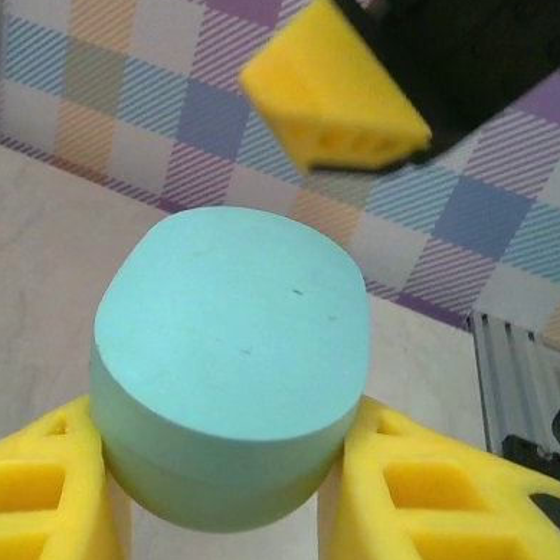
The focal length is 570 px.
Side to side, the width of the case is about 3.5 centimetres.
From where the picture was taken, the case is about 7.1 centimetres away.
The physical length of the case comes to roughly 5.2 centimetres.
